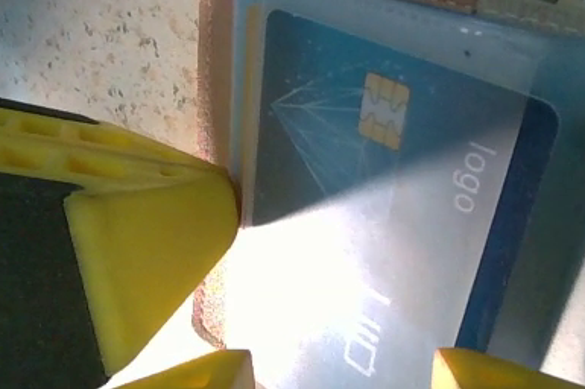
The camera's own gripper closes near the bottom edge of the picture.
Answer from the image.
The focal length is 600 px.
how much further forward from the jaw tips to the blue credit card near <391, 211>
2.2 cm.
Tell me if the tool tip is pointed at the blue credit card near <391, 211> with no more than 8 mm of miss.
No.
